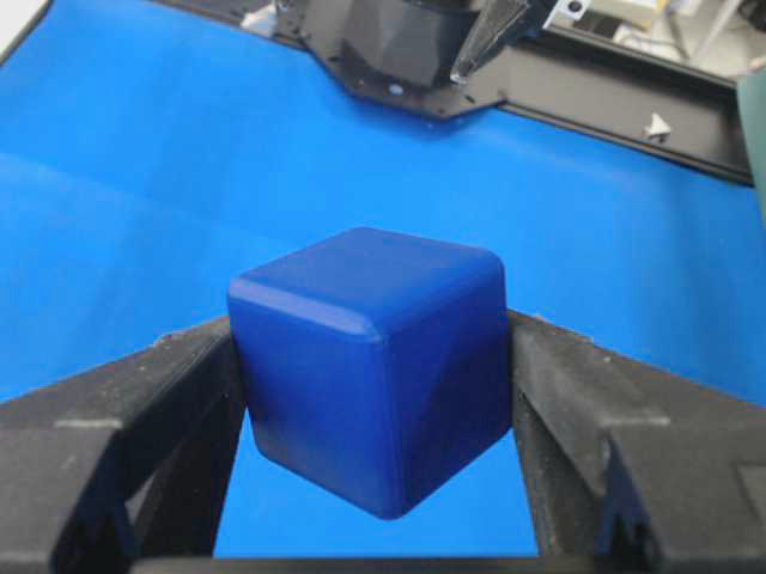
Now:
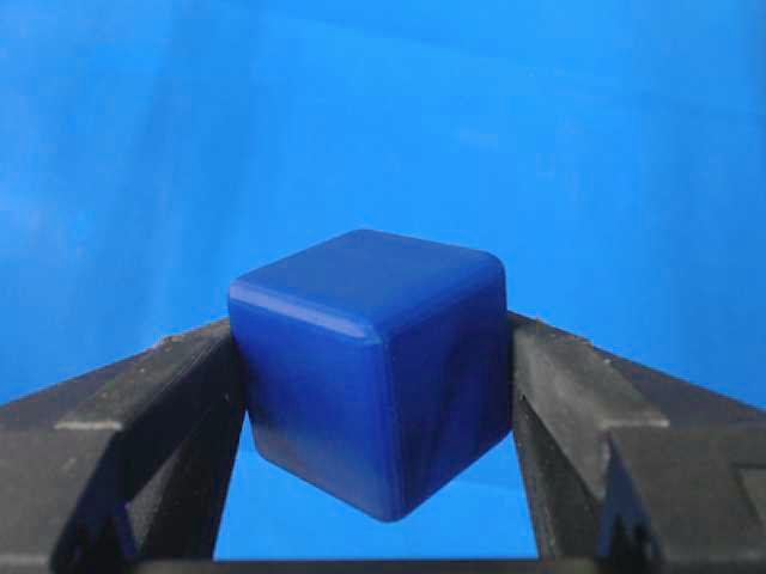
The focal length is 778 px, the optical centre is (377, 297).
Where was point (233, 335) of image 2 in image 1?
on the gripper
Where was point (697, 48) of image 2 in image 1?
[590, 301]
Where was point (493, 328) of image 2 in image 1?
on the gripper
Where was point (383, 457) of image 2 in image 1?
moved
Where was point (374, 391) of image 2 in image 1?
moved
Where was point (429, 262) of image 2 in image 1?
moved
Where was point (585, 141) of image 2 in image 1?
hidden
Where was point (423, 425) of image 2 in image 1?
moved
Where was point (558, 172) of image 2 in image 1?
hidden
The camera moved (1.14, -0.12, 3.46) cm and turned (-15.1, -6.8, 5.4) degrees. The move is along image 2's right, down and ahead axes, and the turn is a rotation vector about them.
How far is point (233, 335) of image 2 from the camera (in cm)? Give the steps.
Same point in image 1: it moves with the camera, so can't triangulate
Depth ≈ 13.5 cm
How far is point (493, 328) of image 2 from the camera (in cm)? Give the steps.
Same point in image 1: it moves with the camera, so can't triangulate
Depth ≈ 13.1 cm
